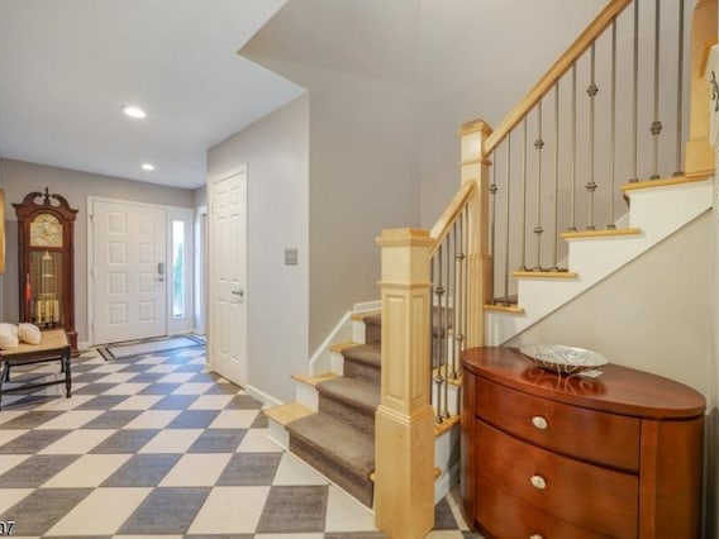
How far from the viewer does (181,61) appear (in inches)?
87.0

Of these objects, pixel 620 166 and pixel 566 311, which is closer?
pixel 566 311

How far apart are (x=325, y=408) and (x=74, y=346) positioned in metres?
4.10

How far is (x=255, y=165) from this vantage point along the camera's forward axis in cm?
306

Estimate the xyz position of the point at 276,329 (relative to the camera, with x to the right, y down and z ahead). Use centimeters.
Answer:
(-69, 50, 283)

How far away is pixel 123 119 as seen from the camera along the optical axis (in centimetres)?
306

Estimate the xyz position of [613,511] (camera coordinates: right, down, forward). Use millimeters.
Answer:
(804, 770, 1115)

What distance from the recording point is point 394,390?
150 cm

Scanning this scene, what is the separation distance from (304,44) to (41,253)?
4.31 m

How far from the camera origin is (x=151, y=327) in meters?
5.36

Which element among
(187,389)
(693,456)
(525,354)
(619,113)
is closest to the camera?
(693,456)

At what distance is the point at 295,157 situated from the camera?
2633 mm

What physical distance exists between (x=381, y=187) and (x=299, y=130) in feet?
2.83

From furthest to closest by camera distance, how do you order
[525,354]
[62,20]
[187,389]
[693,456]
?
[187,389]
[62,20]
[525,354]
[693,456]

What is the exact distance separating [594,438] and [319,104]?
99.9 inches

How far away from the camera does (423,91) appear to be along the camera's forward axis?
132 inches

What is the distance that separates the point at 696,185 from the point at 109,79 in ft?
11.1

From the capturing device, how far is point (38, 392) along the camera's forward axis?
3.10 metres

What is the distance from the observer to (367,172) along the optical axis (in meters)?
2.95

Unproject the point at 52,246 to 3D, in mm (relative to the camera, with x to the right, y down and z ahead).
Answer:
(-3927, -300, 4310)

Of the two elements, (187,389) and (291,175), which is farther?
(187,389)

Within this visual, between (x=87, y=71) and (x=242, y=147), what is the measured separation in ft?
3.96

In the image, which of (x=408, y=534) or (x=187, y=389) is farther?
(x=187, y=389)
